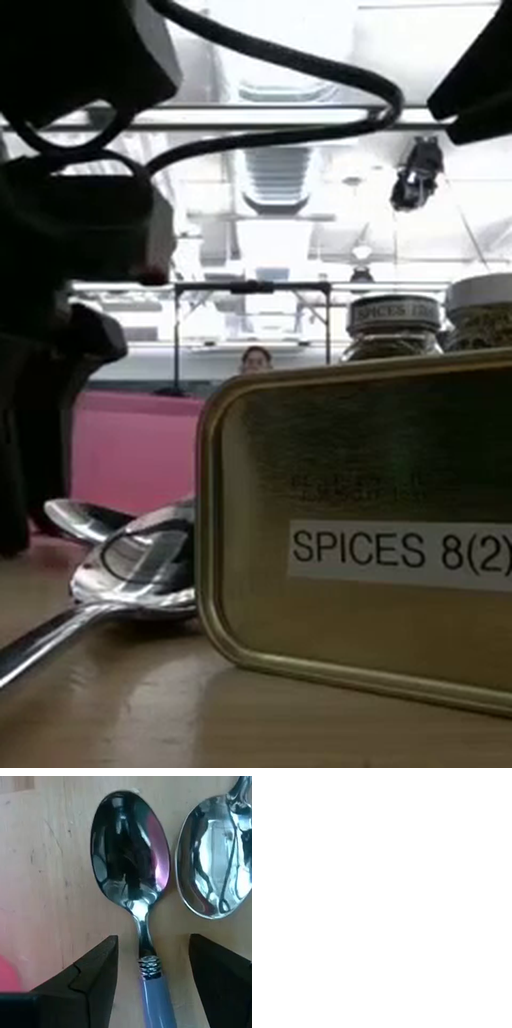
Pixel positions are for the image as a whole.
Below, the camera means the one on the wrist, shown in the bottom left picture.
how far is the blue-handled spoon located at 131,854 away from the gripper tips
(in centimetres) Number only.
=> 4.4
